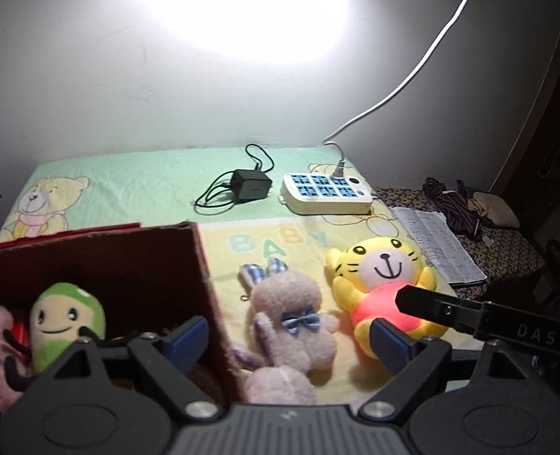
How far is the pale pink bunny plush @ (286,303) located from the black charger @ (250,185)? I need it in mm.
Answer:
258
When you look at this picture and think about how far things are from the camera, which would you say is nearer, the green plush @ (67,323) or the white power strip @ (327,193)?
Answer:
green plush
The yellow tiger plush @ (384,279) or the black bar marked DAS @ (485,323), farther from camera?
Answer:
yellow tiger plush
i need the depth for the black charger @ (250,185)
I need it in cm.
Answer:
50.6
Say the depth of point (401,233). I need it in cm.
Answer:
54.4
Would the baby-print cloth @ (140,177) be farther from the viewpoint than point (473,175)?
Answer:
no
